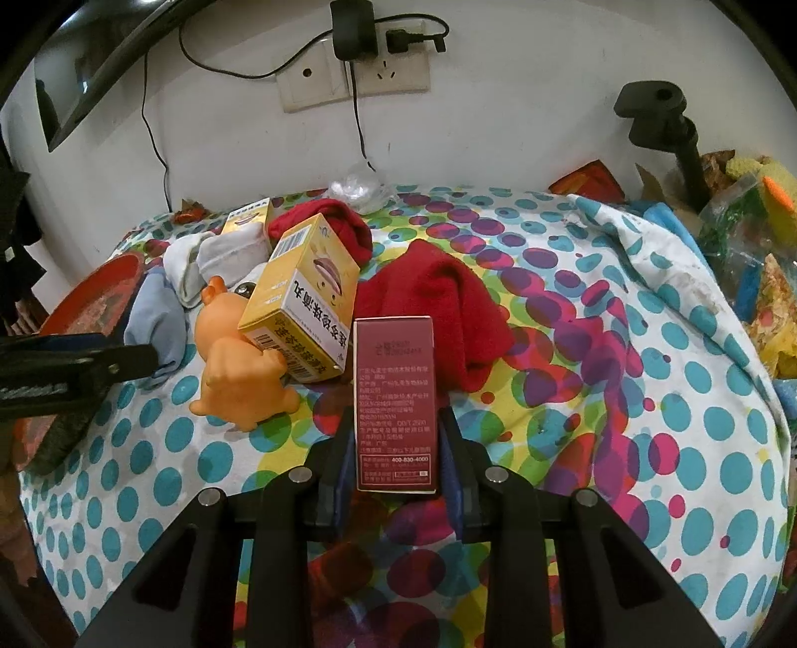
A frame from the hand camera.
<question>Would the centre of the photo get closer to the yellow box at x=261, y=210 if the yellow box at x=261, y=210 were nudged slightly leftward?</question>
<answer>no</answer>
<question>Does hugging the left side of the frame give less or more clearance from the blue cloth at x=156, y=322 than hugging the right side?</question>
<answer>less</answer>
